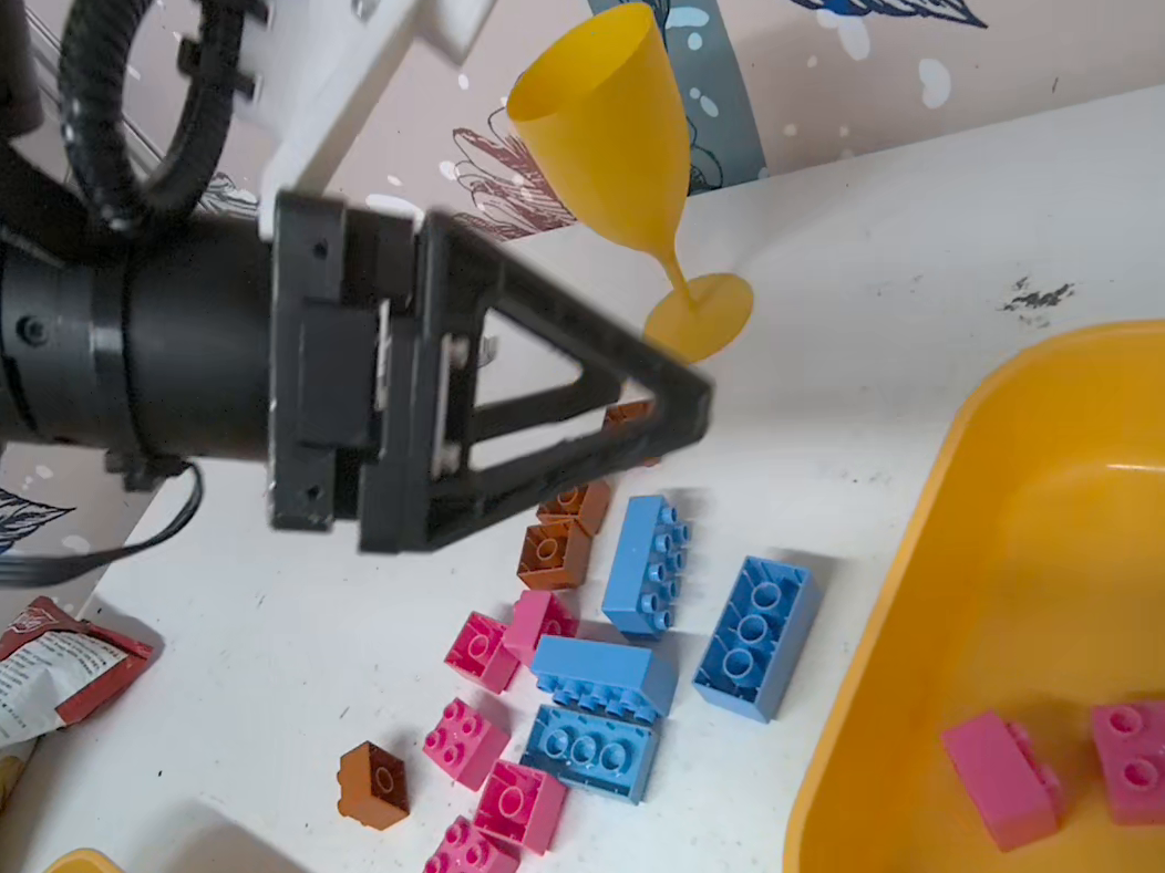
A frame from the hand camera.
**Question:** Scanning the picture right to left like Arabic text, which would you reach first, the blue brick at [751, 653] or the pink brick at [1157, 740]?
A: the pink brick
B: the blue brick
**Answer:** A

**Question:** If the image were spun a whole turn in its own plane, would the pink brick at [1157, 740] lie to the right or left of the blue brick at [751, 653]?
A: right
B: left
**Answer:** A

